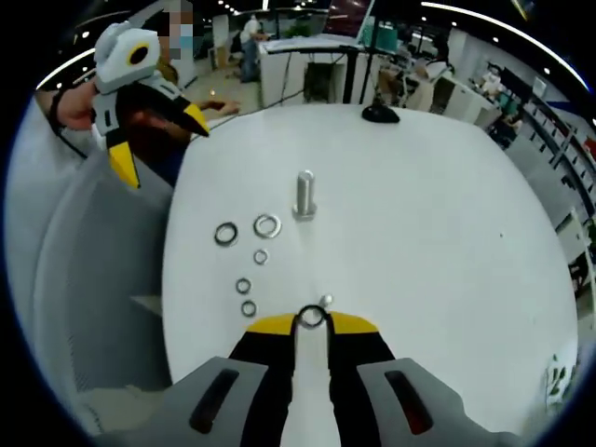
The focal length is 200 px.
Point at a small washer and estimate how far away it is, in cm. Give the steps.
Location: (265, 218)
Opposite edges: (253, 226), (280, 226)
Size in the image = 280 − 253 = 27 px
True size ≈ 3.6 cm
Distance = focal length × true size / size in the image = 200 × 3.6 / 27 = 26.7 cm
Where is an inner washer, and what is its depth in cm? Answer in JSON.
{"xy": [249, 307], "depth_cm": 19.7}
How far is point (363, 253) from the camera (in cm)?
23.3
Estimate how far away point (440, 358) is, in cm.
15.6
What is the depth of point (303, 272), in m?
0.220
